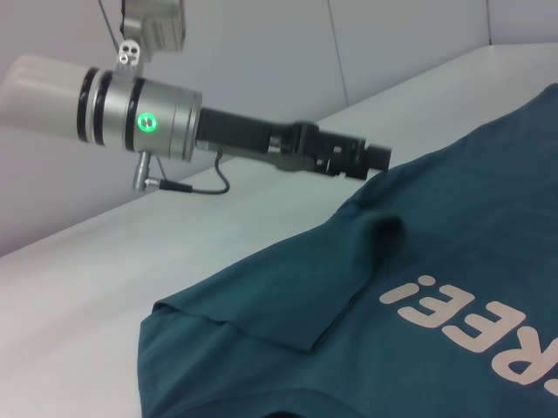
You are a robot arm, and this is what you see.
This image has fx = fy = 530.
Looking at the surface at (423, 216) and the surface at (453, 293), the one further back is the surface at (423, 216).
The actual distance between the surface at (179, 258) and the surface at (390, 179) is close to 10.4 inches.
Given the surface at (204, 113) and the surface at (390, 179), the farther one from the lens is the surface at (390, 179).
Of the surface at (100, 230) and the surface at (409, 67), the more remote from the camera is the surface at (409, 67).
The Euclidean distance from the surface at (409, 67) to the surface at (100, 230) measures 27.7 inches.
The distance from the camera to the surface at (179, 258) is 23.9 inches.
